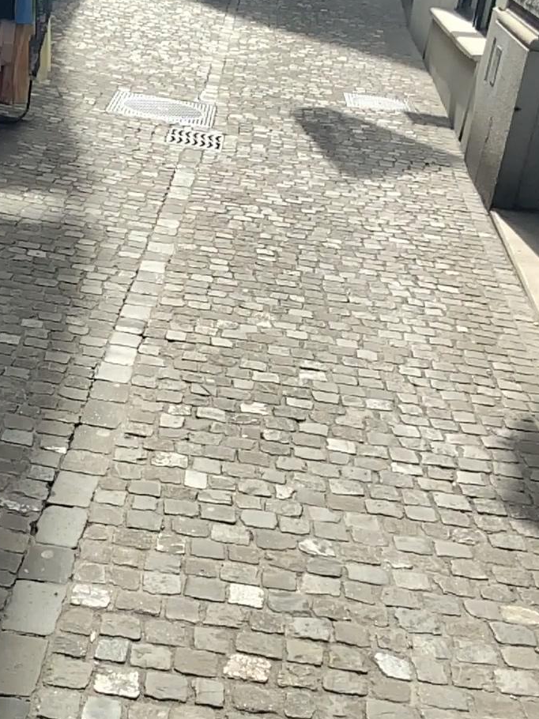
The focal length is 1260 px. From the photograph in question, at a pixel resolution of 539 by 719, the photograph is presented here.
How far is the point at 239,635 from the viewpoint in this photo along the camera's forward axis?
289 centimetres

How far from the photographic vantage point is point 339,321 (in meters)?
5.01

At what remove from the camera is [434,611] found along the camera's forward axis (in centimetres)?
313

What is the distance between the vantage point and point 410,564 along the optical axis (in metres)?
3.34

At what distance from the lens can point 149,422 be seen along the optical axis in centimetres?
395

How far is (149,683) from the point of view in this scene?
266 cm

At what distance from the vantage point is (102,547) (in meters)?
3.18

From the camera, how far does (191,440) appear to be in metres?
3.88

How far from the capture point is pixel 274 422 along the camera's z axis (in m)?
4.09
